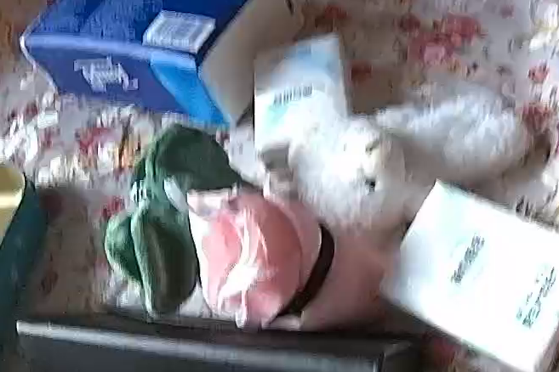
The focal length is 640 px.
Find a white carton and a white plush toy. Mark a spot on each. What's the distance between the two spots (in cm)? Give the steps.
White carton: at (491, 279), depth ≈ 23.0 cm
White plush toy: at (397, 152), depth ≈ 26.5 cm
Difference across the image ≈ 6.1 cm
Depth difference = 26.5 - 23.0 = 3.5 cm
Distance = √(difference across the image² + depth difference²) = √(6.1² + 3.5²) = 7.0 cm
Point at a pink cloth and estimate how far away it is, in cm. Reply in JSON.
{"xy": [261, 254], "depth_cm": 22.2}
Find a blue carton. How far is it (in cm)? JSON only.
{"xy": [151, 33], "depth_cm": 32.3}
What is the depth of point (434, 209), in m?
0.252
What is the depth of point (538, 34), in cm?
34.5
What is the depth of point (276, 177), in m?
0.310
